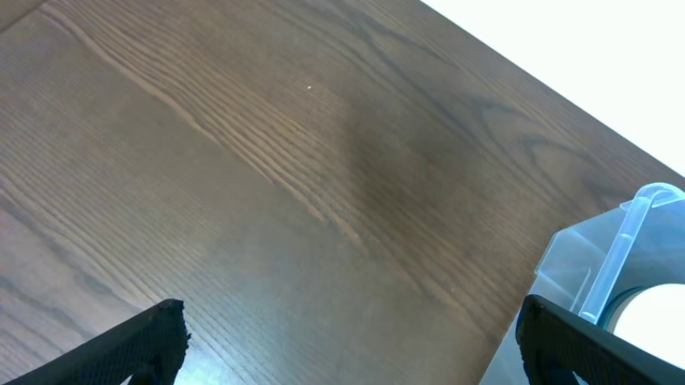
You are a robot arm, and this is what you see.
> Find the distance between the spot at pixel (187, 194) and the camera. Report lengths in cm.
I'd say 39.2 centimetres.
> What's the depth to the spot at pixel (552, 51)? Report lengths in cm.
About 46.1 centimetres from the camera.
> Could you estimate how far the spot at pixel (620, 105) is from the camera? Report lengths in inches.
Maybe 18.2 inches.
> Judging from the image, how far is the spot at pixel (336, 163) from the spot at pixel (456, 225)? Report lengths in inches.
They're about 6.4 inches apart.
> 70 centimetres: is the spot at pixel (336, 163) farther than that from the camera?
no
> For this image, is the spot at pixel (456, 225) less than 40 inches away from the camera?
yes
